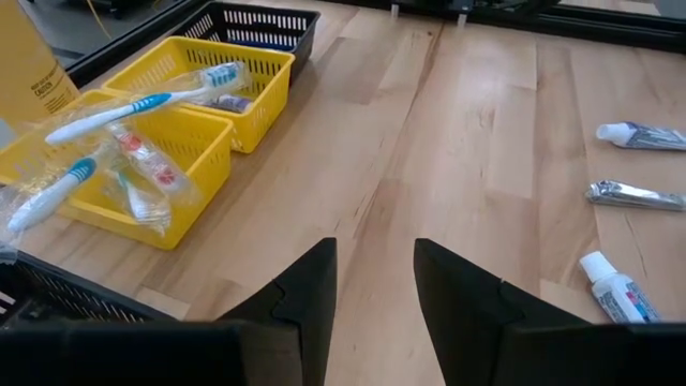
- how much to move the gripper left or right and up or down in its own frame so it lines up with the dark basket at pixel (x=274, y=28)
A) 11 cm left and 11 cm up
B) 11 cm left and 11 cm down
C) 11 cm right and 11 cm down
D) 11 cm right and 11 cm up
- A)
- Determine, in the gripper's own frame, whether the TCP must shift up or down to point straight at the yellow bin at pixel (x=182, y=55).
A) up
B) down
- A)
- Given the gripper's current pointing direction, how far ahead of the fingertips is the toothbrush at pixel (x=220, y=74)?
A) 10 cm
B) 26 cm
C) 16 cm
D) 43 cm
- B)
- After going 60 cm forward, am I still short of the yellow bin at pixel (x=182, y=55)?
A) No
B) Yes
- A)
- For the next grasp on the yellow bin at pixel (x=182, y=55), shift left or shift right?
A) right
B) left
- B)
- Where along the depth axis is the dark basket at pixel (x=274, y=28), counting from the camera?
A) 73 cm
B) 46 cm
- B)
